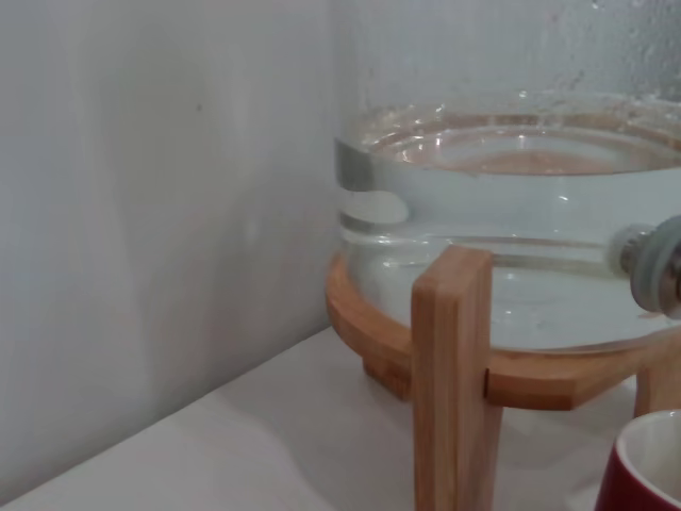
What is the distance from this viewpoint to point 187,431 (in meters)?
0.345

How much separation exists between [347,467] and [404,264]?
0.413 ft

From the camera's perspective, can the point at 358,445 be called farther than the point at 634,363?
Yes

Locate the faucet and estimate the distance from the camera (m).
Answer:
[653,267], 0.201 m

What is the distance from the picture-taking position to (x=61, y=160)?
0.957 ft

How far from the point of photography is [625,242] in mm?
209

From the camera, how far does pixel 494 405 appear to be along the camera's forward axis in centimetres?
21.1

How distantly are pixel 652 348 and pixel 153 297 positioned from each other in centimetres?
23.9

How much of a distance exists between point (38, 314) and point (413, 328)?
0.200m

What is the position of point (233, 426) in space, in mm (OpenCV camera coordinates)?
(-53, 90, 347)

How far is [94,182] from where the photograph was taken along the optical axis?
30.5 centimetres

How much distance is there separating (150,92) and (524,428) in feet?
0.829

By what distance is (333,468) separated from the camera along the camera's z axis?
315mm

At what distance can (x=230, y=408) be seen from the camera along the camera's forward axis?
361 millimetres

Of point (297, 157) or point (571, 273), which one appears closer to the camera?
point (571, 273)

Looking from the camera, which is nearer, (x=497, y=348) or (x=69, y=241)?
(x=497, y=348)

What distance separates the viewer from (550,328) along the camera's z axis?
0.217 meters

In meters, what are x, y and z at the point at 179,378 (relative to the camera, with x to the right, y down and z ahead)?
(-0.089, 0.069, 0.374)
